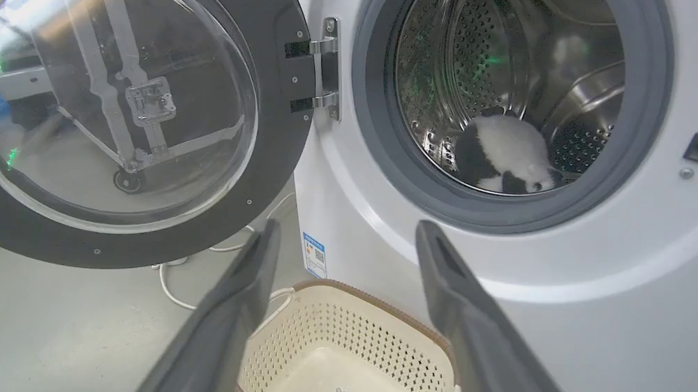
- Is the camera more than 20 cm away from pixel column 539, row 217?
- Yep
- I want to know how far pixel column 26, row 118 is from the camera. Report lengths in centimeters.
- Maybe 32.0 cm.
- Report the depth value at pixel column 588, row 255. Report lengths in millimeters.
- Roughly 345 mm.
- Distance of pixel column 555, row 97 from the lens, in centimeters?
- Its depth is about 65.1 cm.
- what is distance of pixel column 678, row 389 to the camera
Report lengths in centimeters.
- I'd say 30.8 cm.
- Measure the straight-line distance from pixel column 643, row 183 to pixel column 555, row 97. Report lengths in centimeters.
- Around 42.1 cm, point to point.
